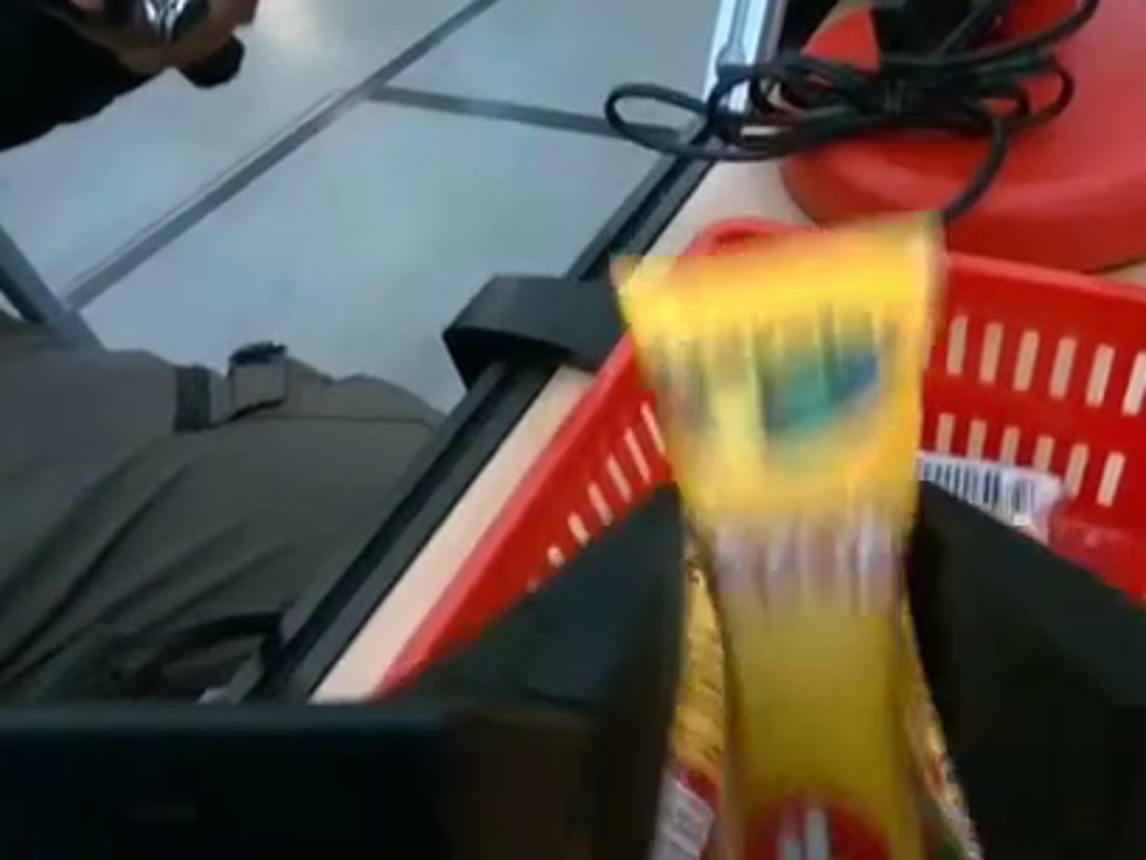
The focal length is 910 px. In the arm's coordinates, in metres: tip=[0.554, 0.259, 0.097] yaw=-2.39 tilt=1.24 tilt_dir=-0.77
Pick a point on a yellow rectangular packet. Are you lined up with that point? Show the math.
Yellow rectangular packet: at (804, 526)
Going straight down, the gripper lands at: (793, 519)
Gap right in the picture ≈ 0.002 m
Gap up in the picture ≈ -0.011 m
Picture right, in the arm's axes = (cos(yaw), sin(yaw)) = (cos(-2.39), sin(-2.39)) = (-0.731, -0.683)
Picture up, in the arm's axes = (-sin(yaw), cos(yaw)) = (0.683, -0.731)
Move = gap right · picture right + gap up · picture up = 0.002 · (-0.731, -0.683) + (-0.011) · (0.683, -0.731) = (-0.009, 0.007) m
Goal = tip + move = (0.554, 0.259) + (-0.009, 0.007) = (0.545, 0.266) m
Length of the move = √((-0.009)² + 0.007²) = 0.011 m
Lined up (within 0.02 m)? 0.011 < 0.02, so yes
